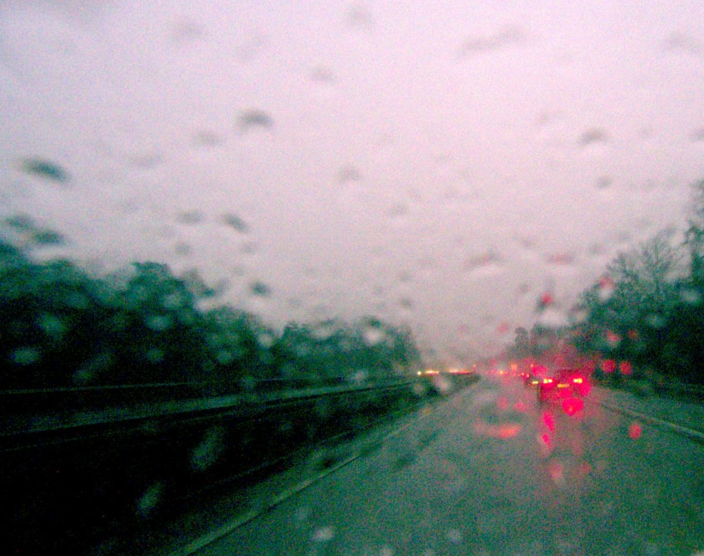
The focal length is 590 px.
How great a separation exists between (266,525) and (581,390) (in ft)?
60.6

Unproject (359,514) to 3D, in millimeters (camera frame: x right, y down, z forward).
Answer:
(62, 2465, 6184)

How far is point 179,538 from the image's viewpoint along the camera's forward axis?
587 cm

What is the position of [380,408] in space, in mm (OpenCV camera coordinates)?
(908, 4199, 19445)

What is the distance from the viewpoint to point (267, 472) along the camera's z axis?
9164 mm

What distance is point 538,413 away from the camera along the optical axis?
71.9 ft

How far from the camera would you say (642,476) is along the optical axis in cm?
704

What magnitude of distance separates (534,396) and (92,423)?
17.5 m

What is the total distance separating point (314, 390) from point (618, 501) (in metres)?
10.6

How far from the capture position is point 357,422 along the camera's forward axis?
616 inches

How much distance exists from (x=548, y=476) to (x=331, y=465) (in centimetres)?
349

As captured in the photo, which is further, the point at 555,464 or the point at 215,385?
the point at 215,385

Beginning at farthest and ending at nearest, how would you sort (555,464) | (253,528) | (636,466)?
(555,464)
(636,466)
(253,528)

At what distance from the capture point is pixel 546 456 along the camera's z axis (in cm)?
919

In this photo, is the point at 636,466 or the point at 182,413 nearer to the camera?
the point at 636,466

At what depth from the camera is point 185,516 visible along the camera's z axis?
6.71 meters

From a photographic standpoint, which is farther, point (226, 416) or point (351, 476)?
point (226, 416)

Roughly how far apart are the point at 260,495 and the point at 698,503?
5.27 metres

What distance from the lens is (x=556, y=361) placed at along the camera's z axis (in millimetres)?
22039

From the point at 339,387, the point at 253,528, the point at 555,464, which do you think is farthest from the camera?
the point at 339,387

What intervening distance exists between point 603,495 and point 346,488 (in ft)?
10.6

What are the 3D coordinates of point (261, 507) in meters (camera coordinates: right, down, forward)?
(-0.98, 2.52, 6.75)

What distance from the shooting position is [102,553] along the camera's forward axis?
18.6 ft
